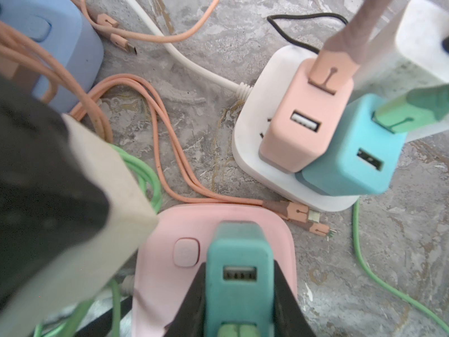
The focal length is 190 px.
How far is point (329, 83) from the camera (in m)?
0.08
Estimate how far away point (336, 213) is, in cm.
15.4
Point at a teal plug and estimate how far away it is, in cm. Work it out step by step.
Pixel: (238, 250)
Edges: (206, 279), (274, 279)
Size in pixels = 274 − 206 = 68 px
Physical size ≈ 2.5 cm
Depth = focal length × physical size / size in pixels = 190 × 2.5 / 68 = 7.0 cm
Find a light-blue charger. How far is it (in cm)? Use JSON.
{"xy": [352, 157], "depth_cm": 8.0}
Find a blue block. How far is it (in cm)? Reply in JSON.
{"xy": [63, 43], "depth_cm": 12.4}
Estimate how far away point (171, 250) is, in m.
0.12
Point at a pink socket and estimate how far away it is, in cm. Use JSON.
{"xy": [168, 233], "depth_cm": 11.8}
